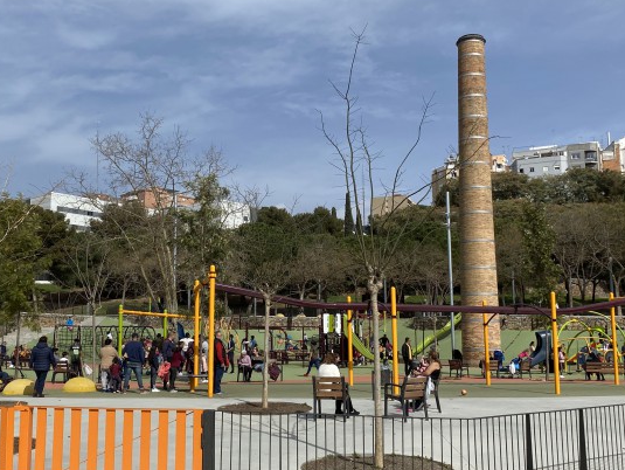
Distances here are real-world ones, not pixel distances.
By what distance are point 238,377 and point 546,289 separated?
2986 centimetres

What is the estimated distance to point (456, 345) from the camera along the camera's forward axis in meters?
42.3

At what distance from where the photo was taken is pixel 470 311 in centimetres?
2499

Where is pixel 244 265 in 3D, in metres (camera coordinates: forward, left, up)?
(53.05, 4.53, -2.06)

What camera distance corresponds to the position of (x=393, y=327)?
64.3ft

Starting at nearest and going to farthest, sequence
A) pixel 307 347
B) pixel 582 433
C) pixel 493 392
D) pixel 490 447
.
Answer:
pixel 582 433
pixel 490 447
pixel 493 392
pixel 307 347

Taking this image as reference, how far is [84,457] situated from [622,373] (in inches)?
925

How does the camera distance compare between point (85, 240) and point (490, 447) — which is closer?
point (490, 447)

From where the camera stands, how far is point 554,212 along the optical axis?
228 ft

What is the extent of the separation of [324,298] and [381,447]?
191 feet

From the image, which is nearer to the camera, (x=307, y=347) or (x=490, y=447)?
(x=490, y=447)

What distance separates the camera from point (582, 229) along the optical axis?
61.3m

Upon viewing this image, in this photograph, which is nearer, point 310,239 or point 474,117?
point 474,117

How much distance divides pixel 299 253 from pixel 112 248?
48.3ft

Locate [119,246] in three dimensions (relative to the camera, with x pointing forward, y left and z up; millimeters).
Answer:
(55483, 13515, -772)

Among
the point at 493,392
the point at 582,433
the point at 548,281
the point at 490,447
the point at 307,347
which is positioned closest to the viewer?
the point at 582,433

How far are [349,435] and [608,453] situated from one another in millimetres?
3836

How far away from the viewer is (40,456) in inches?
391

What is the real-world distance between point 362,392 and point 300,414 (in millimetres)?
6111

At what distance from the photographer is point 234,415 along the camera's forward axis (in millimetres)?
14586

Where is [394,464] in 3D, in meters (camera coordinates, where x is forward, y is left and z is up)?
(9.99, -1.01, -2.85)

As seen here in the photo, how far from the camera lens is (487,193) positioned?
124ft

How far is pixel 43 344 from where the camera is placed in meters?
17.7
